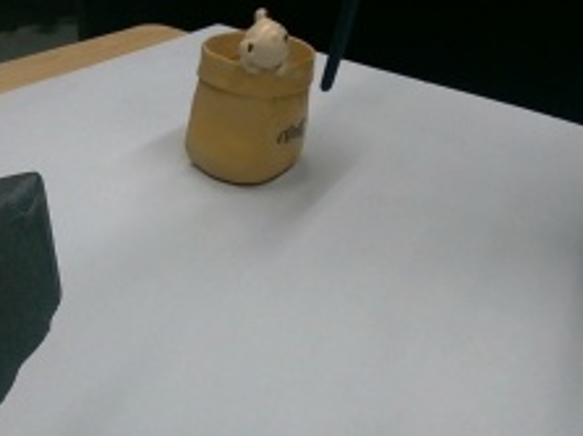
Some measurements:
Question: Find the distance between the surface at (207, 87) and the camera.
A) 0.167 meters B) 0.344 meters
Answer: B

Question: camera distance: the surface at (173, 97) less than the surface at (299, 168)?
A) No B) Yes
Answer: A

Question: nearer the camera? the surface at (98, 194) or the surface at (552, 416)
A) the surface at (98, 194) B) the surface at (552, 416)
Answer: B

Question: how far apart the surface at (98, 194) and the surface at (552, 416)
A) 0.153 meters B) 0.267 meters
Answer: B

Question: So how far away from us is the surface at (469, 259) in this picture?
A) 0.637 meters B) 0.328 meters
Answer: B

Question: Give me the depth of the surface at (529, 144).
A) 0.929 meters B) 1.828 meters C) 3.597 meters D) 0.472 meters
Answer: D

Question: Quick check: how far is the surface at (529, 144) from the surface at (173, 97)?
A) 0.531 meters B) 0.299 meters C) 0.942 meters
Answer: B

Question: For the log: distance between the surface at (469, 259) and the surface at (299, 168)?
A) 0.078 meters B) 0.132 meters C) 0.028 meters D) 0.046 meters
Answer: B

